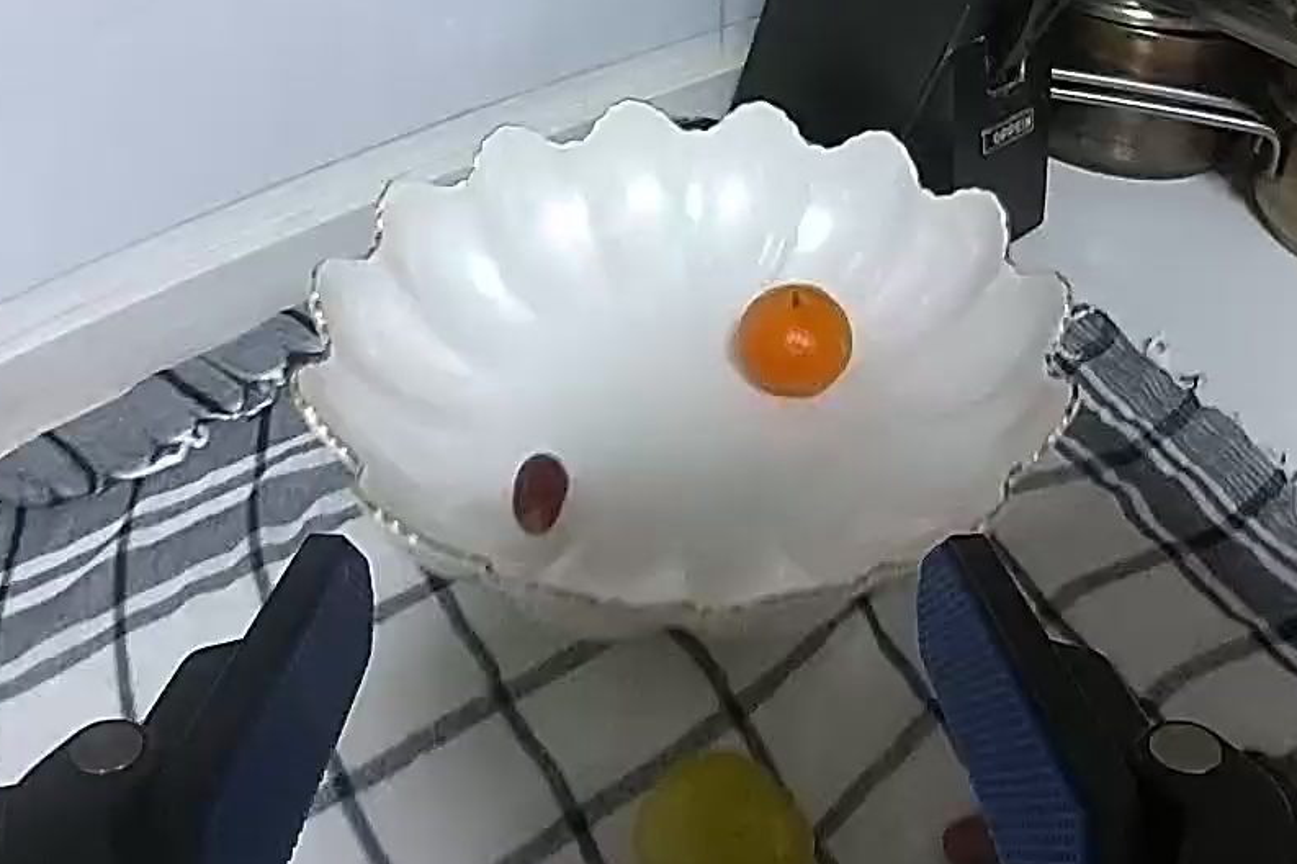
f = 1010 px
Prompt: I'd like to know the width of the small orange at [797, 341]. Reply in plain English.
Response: About 4.6 centimeters across.

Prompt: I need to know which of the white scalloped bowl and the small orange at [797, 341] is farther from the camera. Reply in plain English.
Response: The white scalloped bowl is the farther one.

